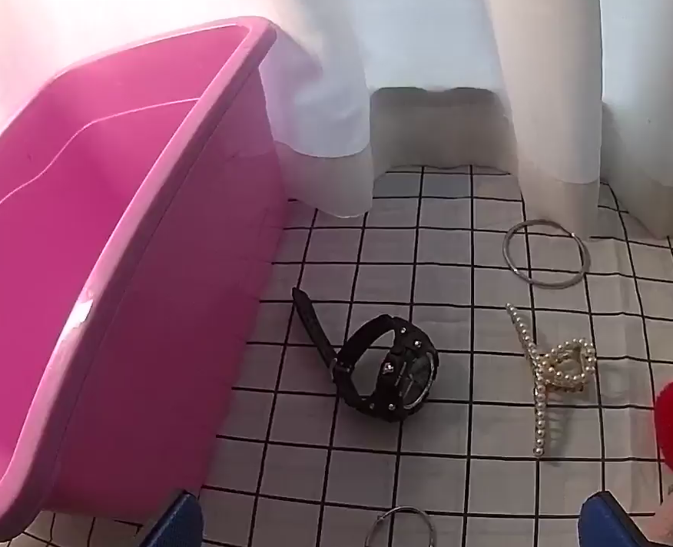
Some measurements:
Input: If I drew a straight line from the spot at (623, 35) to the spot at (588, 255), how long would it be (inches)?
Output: 7.5
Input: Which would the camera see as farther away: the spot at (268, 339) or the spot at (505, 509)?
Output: spot at (268, 339)
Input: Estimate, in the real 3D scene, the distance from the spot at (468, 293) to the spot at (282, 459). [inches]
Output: 7.4
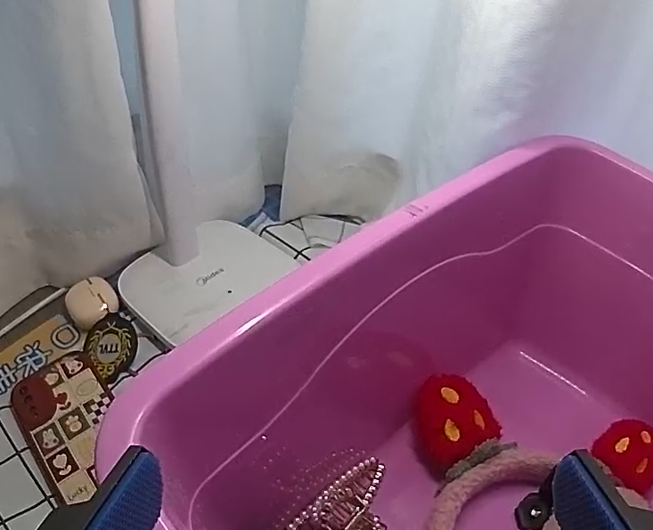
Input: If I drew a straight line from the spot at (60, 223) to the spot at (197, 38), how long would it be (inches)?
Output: 7.6
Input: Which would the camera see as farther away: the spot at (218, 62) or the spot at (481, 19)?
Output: spot at (218, 62)
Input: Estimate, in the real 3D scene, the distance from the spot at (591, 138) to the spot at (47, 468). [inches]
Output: 17.8
